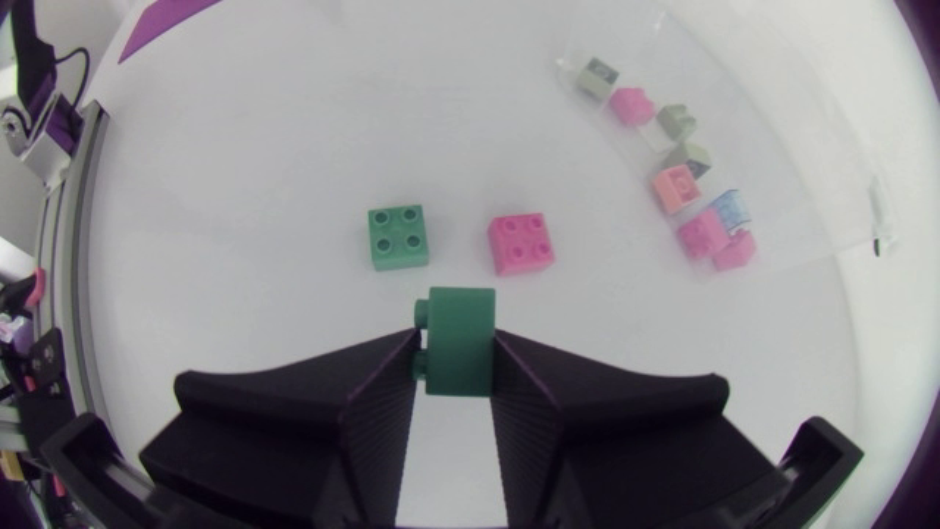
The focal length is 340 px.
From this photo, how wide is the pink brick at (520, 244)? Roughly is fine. 3 cm
